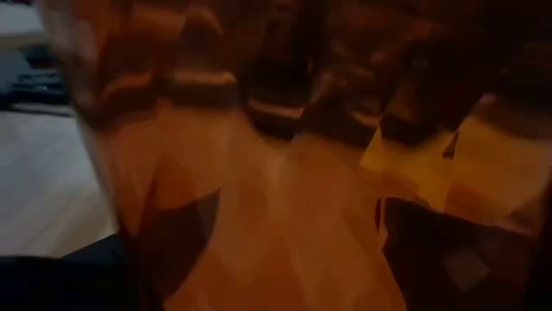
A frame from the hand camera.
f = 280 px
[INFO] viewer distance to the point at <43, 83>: 19.3 inches.
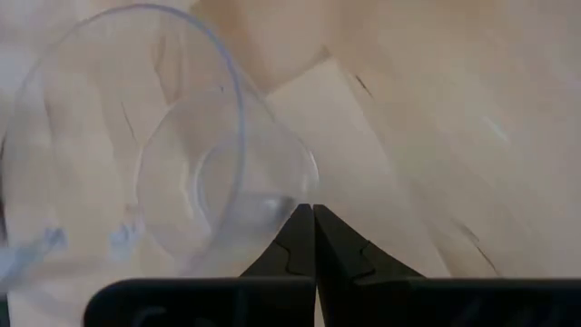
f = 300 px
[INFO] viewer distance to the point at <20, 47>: 8.7 inches.
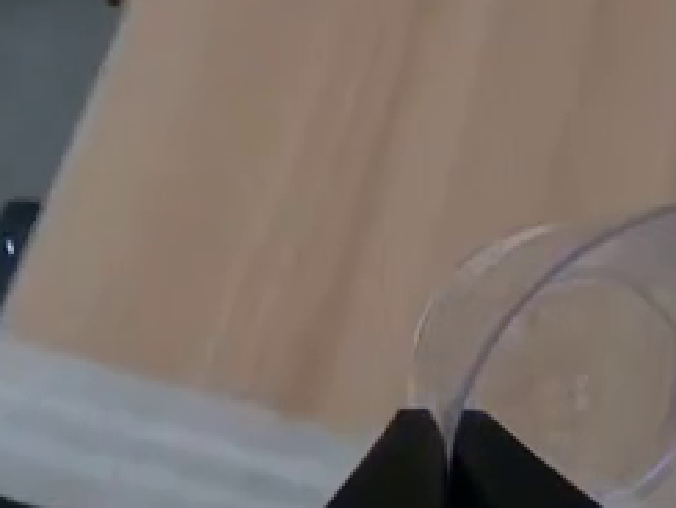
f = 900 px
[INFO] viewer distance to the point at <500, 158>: 10.6 inches.
